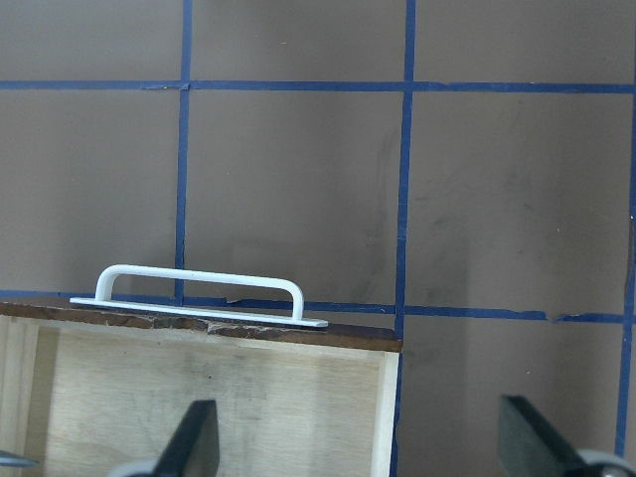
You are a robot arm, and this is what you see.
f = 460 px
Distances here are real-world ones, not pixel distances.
From the spot at column 448, row 18 to the spot at column 147, row 238 it is 40.5 centimeters.
As the crow flies, the spot at column 67, row 292 to the spot at column 478, row 181 is 47.5 centimeters.
Relative to the camera, the spot at column 67, row 292 sits at a depth of 52.4 centimeters.
The range from the camera to the spot at column 478, row 181 is 48.8 centimeters.
The spot at column 41, row 204 sits 52.3 centimeters from the camera.
In camera coordinates, the spot at column 236, row 184 has a depth of 50.6 centimeters.
The spot at column 448, row 18 sits 48.7 centimeters from the camera.
